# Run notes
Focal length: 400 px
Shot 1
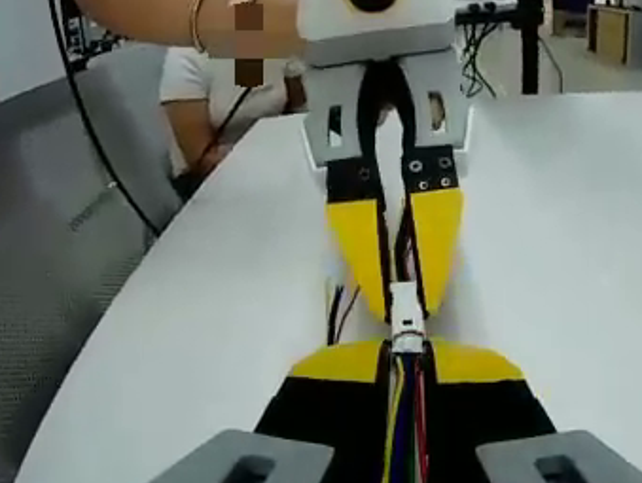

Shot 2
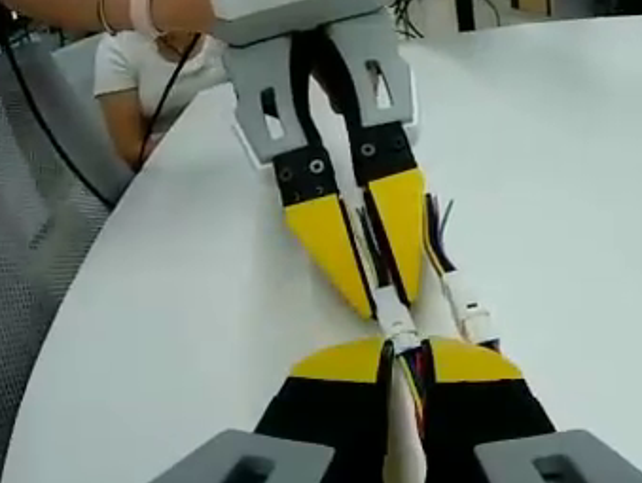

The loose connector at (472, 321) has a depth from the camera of 13.6 cm.
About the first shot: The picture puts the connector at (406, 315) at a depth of 14.0 cm.
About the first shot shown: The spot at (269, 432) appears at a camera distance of 7.2 cm.
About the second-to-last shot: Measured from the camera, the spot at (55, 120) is 29.9 cm away.
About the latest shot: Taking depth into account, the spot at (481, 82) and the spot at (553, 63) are 10.2 cm apart.
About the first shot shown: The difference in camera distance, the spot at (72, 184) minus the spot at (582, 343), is 13.3 cm.
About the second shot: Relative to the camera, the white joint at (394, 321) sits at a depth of 13.8 cm.
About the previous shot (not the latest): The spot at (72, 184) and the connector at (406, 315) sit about 31.4 cm from each other.
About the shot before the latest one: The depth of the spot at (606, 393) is 14.8 cm.
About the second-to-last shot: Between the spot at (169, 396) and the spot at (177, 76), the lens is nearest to the spot at (169, 396).
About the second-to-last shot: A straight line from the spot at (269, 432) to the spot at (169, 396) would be 16.2 cm long.
